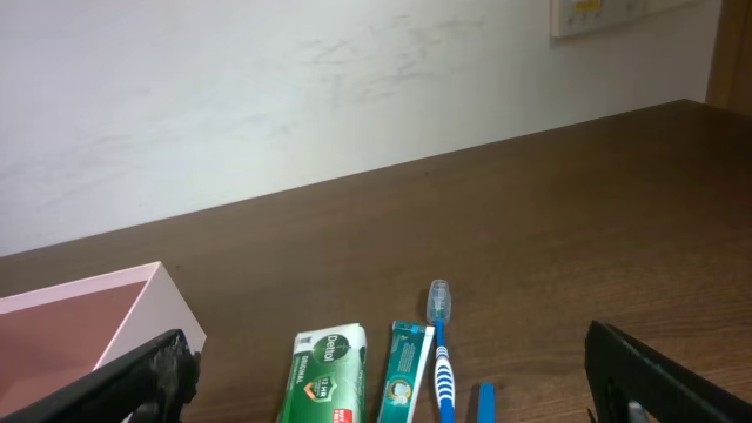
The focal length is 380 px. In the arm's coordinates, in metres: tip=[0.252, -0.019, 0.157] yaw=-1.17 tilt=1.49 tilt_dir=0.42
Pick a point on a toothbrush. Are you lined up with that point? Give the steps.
Toothbrush: pixel (440, 299)
Spot straight below the gripper: below the image
Offset right in the image ≈ 0.025 m
Offset up in the image ≈ 0.171 m
Image right, in the arm's axes = (cos(yaw), sin(yaw)) = (cos(-1.17), sin(-1.17)) = (0.390, -0.921)
Image up, in the arm's axes = (-sin(yaw), cos(yaw)) = (0.921, 0.390)
Move = offset right * image right + offset up * image up = 0.025 * (0.390, -0.921) + 0.171 * (0.921, 0.390) = (0.167, 0.044) m
Target = tip + move = (0.252, -0.019) + (0.167, 0.044) = (0.419, 0.025) m
Length of the move = sqrt(0.167^2 + 0.044^2) = 0.173 m
Lined up (within 0.02 m)? 0.173 >= 0.02, so no
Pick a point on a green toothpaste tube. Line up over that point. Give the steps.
Green toothpaste tube: pixel (411, 340)
Spot straight below the gripper: below the image
Offset right in the image ≈ -0.003 m
Offset up in the image ≈ 0.142 m
Image right, in the arm's axes = (cos(yaw), sin(yaw)) = (cos(-1.17), sin(-1.17)) = (0.390, -0.921)
Image up, in the arm's axes = (-sin(yaw), cos(yaw)) = (0.921, 0.390)
Move = offset right * image right + offset up * image up = -0.003 * (0.390, -0.921) + 0.142 * (0.921, 0.390) = (0.130, 0.058) m
Target = tip + move = (0.252, -0.019) + (0.130, 0.058) = (0.382, 0.039) m
Length of the move = sqrt(0.130^2 + 0.058^2) = 0.142 m
Lined up before the move (within 0.02 m)? 0.142 >= 0.02, so no
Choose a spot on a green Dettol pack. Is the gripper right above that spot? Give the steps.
Green Dettol pack: pixel (324, 395)
Spot straight below the gripper: below the image
Offset right in the image ≈ -0.060 m
Offset up in the image ≈ 0.089 m
Image right, in the arm's axes = (cos(yaw), sin(yaw)) = (cos(-1.17), sin(-1.17)) = (0.390, -0.921)
Image up, in the arm's axes = (-sin(yaw), cos(yaw)) = (0.921, 0.390)
Move = offset right * image right + offset up * image up = -0.060 * (0.390, -0.921) + 0.089 * (0.921, 0.390) = (0.059, 0.090) m
Target = tip + move = (0.252, -0.019) + (0.059, 0.090) = (0.311, 0.071) m
Length of the move = sqrt(0.059^2 + 0.090^2) = 0.108 m
Lined up (within 0.02 m)? 0.108 >= 0.02, so no
